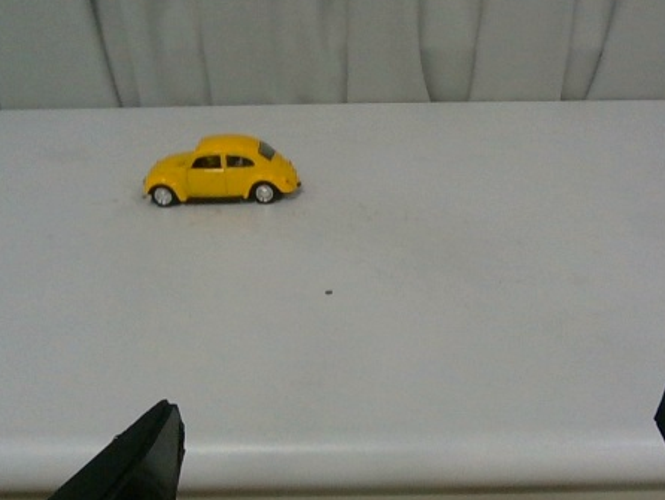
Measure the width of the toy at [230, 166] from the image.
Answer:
5.4 centimetres
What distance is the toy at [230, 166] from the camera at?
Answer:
47.9 centimetres
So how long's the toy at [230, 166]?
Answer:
12.1 centimetres
